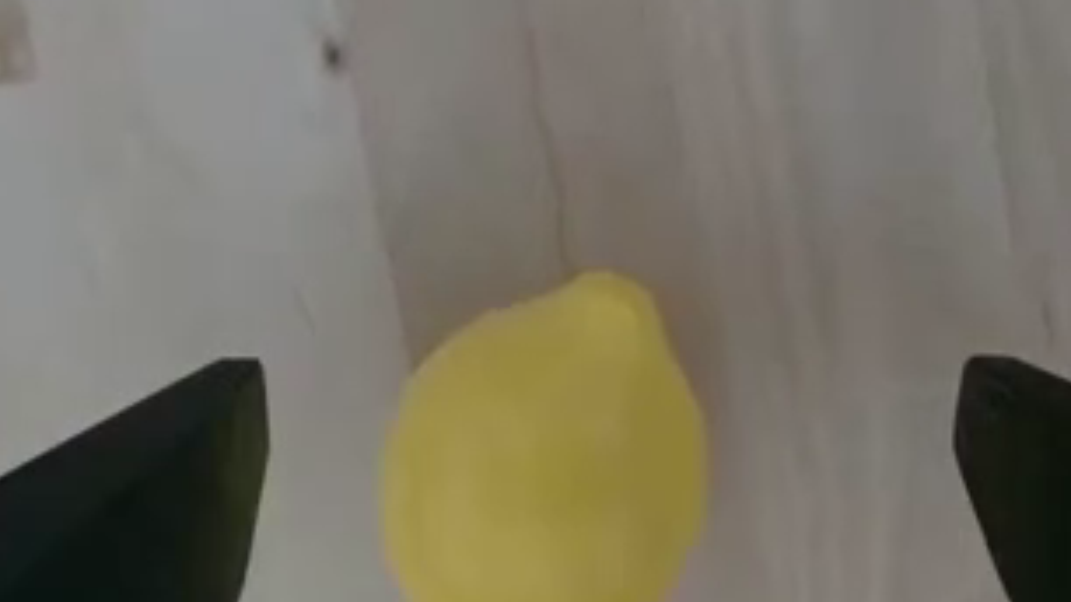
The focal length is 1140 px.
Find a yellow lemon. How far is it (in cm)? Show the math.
Pixel: (547, 449)
Edge pixels: (387, 536), (702, 421)
Span in the image = sqrt((702 - 387)^2 + (536 - 421)^2) = 335 px
Actual span: about 4.2 cm
Distance from the camera = focal length * actual span / span in the image = 1140 * 4.2 / 335 = 14.3 cm
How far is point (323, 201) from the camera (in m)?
0.17
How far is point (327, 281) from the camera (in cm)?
17.0
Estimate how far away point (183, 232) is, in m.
0.17
